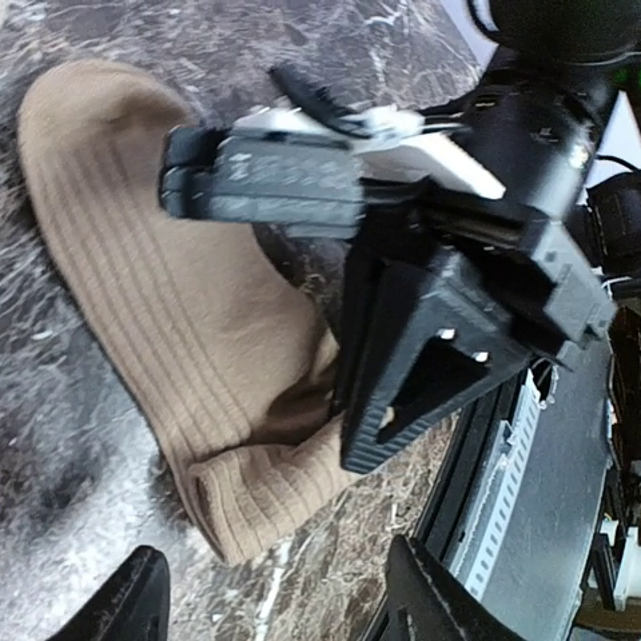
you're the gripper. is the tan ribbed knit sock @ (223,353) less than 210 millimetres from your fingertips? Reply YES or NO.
YES
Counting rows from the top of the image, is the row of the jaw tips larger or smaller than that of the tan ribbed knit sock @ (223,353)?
larger
